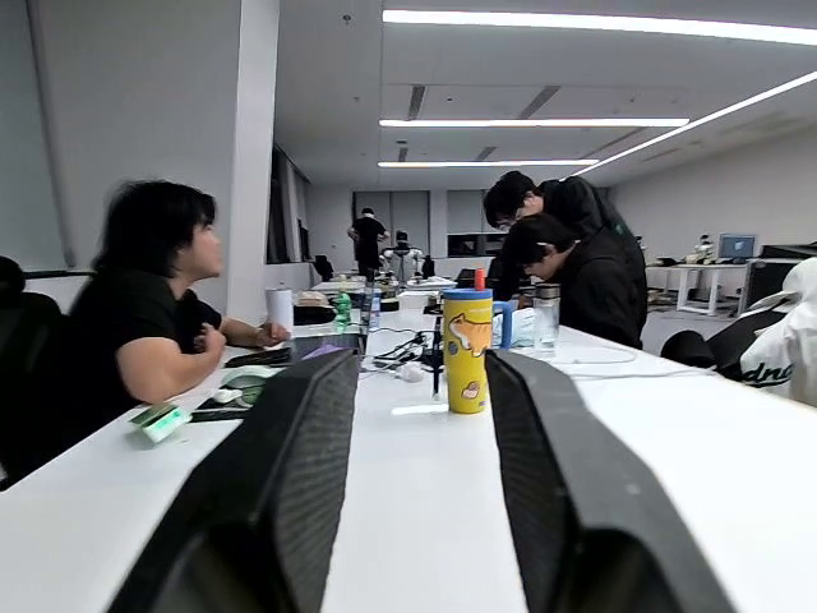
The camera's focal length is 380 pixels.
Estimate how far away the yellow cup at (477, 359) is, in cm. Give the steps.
True size ≈ 20.5 cm
Endpoints: (477, 290), (477, 411)
Size in pixels = 411 - 290 = 121 px
Distance from the camera = focal length × true size / size in pixels = 380 × 20.5 / 121 = 64.4 cm
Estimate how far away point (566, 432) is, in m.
0.06
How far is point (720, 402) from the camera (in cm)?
65.1
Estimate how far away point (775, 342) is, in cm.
113.3
